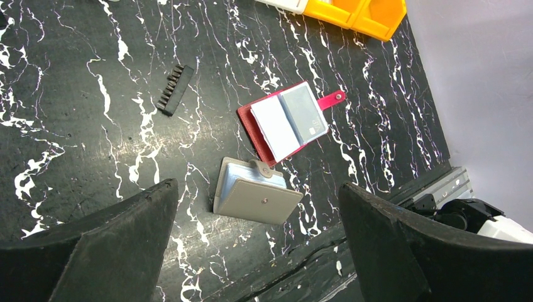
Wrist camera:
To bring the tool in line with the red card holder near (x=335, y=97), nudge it right.
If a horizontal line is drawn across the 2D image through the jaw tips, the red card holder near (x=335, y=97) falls above it.
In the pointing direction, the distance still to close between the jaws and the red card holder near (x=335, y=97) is 0.322 metres.
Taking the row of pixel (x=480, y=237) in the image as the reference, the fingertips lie above it.
